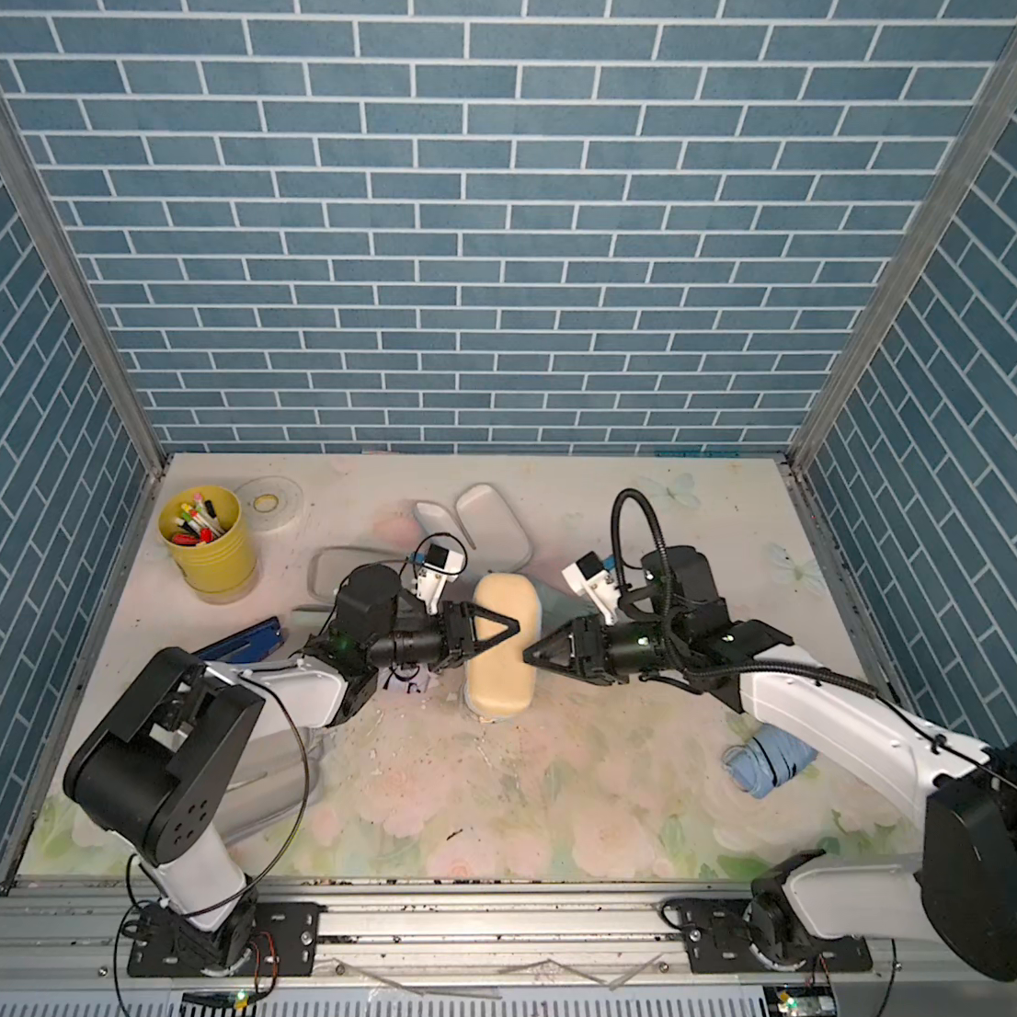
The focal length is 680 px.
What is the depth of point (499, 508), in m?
1.142
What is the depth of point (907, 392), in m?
0.992
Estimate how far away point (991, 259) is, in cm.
83.9
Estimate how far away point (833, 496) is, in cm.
118.6
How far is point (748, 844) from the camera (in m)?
0.828
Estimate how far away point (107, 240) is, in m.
0.955
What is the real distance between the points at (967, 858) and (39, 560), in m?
1.033
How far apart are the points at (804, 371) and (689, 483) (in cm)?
25.9
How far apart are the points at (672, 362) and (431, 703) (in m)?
0.669
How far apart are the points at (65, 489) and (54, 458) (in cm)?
5.4
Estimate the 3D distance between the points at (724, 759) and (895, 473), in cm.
50.8
